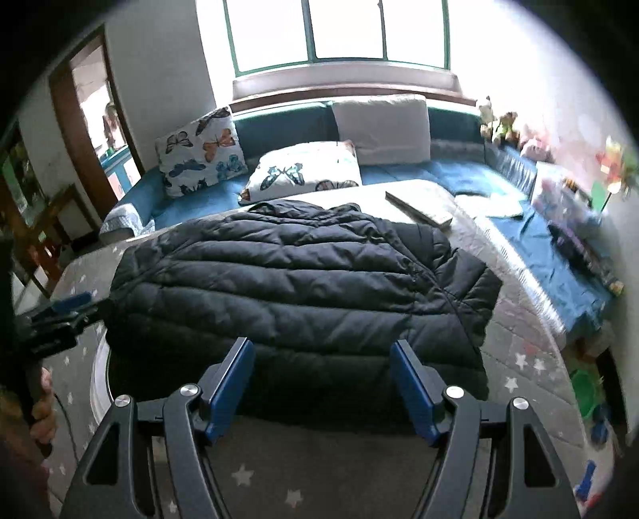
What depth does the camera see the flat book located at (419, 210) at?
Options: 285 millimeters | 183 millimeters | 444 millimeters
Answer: 444 millimeters
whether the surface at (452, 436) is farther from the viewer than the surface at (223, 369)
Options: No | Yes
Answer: No
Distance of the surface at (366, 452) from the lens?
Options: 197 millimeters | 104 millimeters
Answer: 197 millimeters
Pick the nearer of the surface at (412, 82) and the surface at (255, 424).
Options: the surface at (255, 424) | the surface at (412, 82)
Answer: the surface at (255, 424)
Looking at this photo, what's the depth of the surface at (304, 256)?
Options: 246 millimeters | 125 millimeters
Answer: 246 millimeters
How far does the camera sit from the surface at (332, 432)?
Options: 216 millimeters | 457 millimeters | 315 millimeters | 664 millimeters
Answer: 216 millimeters
